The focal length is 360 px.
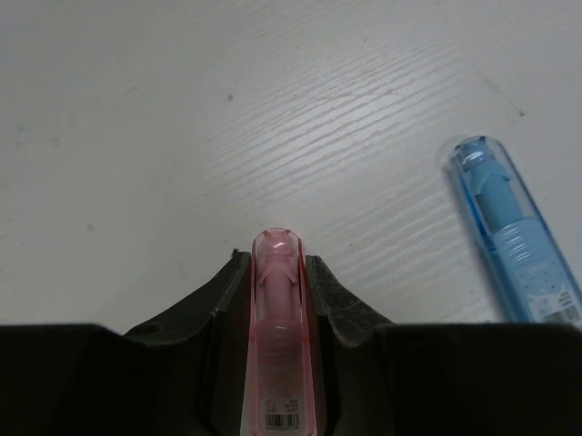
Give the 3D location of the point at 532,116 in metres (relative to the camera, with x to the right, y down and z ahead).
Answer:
(0.099, -0.044, 0.145)

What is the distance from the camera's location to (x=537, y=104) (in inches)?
5.73

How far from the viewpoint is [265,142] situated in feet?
0.51

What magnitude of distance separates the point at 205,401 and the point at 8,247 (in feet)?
0.51

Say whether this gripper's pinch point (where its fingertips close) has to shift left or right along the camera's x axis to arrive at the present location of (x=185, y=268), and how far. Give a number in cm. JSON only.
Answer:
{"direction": "left", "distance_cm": 4.2}

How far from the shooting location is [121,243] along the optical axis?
6.31 inches

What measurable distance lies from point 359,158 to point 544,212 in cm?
7.8

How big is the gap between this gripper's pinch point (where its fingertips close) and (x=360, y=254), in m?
0.03

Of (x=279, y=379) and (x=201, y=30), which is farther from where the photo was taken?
(x=201, y=30)

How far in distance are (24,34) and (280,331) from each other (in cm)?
18.3

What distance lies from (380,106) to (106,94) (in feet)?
0.41

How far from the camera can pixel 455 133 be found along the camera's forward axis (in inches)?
5.83

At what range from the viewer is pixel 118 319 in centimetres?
15.9

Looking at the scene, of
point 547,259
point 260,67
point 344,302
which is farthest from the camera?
point 260,67

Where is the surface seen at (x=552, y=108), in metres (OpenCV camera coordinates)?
(0.107, -0.047, 0.145)

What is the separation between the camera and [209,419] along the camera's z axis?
0.07 meters

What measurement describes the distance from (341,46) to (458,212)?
0.09 meters

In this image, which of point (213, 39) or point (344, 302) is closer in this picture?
point (344, 302)

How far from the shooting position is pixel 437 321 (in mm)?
146

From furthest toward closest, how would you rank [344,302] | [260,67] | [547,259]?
[260,67] → [547,259] → [344,302]

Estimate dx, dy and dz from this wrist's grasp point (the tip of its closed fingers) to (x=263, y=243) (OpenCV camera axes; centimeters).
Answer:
(-0.7, -0.7, 0.1)

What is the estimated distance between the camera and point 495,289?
0.471 ft

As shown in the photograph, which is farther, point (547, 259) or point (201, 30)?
point (201, 30)

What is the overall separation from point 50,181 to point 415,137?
0.546ft

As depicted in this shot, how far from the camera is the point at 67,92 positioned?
165mm

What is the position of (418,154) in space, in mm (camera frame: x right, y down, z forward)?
(53, -29, 149)

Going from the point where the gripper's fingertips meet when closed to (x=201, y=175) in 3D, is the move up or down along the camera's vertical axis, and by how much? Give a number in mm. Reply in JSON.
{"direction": "up", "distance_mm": 37}
